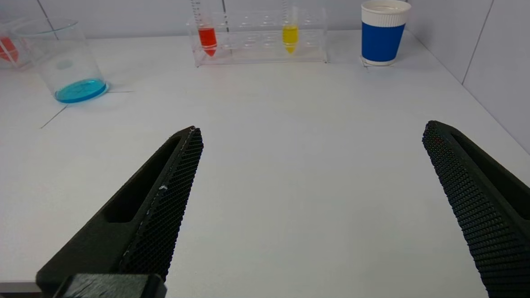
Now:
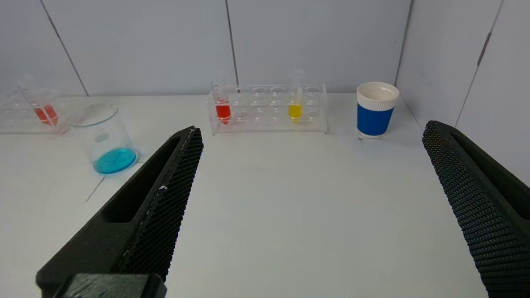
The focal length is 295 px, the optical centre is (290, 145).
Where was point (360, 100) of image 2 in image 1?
[365, 17]
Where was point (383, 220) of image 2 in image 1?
[397, 136]
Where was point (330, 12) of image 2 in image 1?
out of view
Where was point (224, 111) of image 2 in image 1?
[209, 37]
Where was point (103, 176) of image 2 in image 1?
[65, 105]
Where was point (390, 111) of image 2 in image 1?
[401, 28]
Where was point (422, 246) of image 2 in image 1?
hidden
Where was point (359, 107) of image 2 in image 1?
[364, 26]
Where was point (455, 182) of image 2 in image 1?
on the gripper
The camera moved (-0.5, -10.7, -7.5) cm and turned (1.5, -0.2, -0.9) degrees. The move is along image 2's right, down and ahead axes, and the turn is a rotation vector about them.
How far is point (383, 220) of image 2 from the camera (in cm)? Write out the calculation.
Same point in image 1: (397, 136)
Lens distortion: small
Without the rotation = (397, 136) rotated by (-1.5, 0.2, 0.9) degrees = (398, 145)
Shift in y = 145 - 220 = -75 px
Pixels from centre = 145 - 145 = 0 px
Depth = (focal length * move down - pixels from centre * move ahead) / shift = (295 * (-10.7) - 0 * (-7.5)) / (-75) = (-3156.5 - 0) / (-75) = -3156.5 / (-75) = 42.1 cm
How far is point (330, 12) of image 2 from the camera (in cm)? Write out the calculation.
Same point in image 1: out of view, so can't triangulate
Depth by eye ~ 64.0 cm
